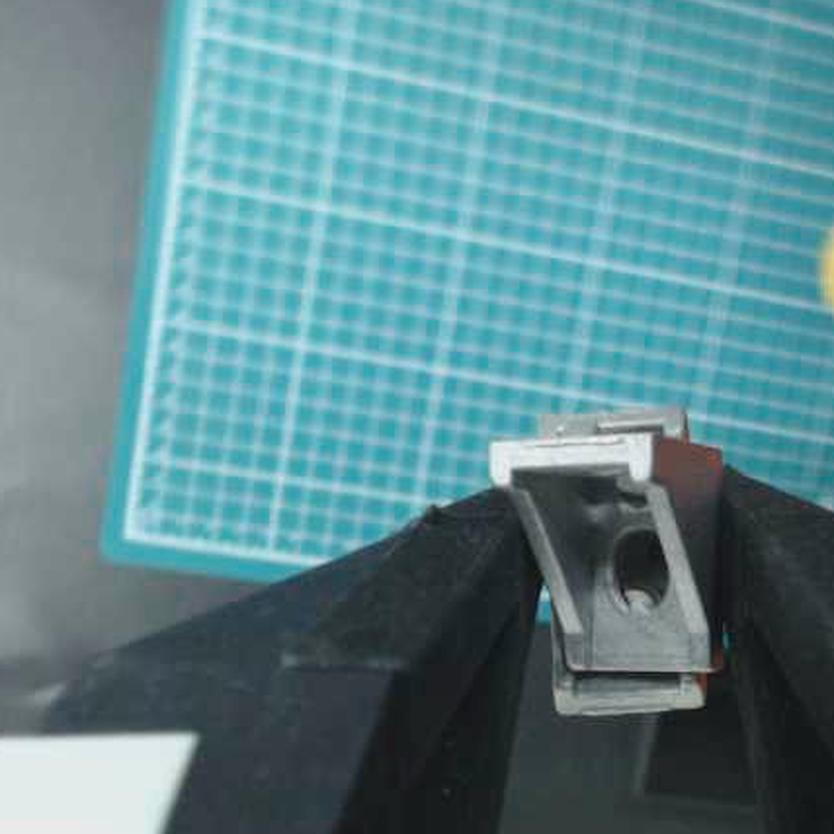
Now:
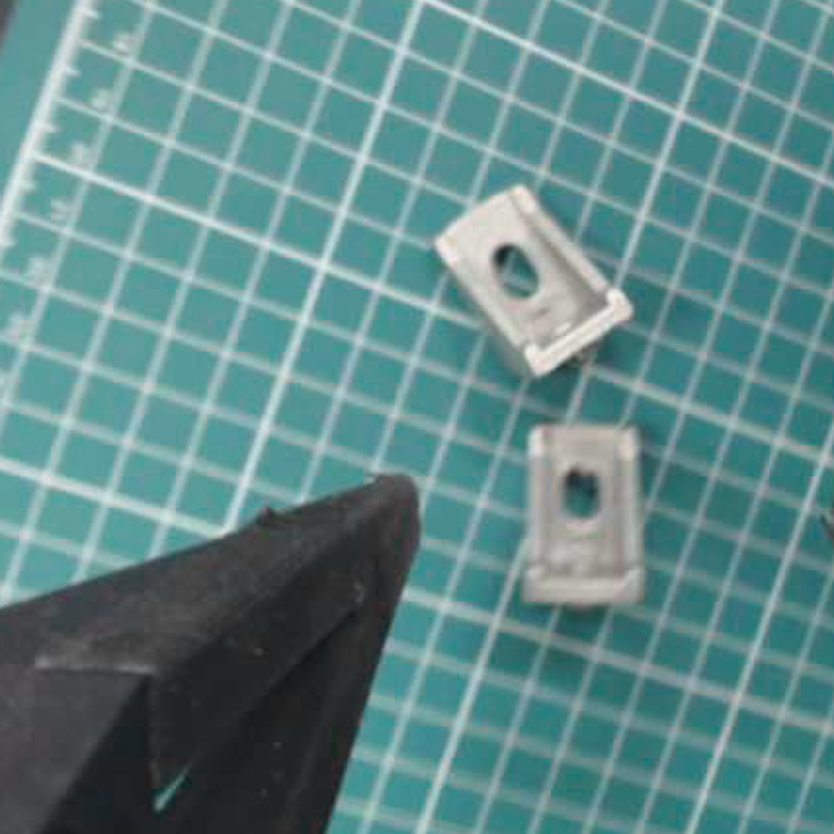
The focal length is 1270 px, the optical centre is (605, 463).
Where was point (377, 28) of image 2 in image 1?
out of view
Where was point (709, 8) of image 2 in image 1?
out of view
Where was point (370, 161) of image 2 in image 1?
out of view
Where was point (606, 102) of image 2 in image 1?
out of view
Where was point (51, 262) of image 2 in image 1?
out of view
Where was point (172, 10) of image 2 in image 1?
out of view
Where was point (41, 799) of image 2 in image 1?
on the gripper
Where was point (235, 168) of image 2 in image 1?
out of view
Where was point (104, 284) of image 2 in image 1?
out of view
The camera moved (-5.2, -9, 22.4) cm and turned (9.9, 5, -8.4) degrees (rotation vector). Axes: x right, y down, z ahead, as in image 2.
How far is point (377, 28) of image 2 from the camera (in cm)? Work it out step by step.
In image 1: out of view, so can't triangulate
Depth ≈ 20.9 cm
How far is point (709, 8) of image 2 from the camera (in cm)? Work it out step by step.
In image 1: out of view, so can't triangulate
Depth ≈ 22.3 cm
